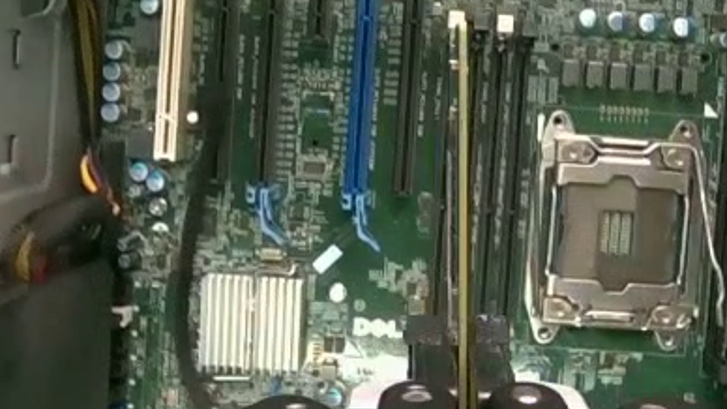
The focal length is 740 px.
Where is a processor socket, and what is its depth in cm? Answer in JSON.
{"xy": [615, 222], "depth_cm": 32.8}
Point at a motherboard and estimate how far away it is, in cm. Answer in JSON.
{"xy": [302, 34], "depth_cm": 32.9}
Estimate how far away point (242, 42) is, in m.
0.330
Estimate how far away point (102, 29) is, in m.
0.322
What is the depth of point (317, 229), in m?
0.331
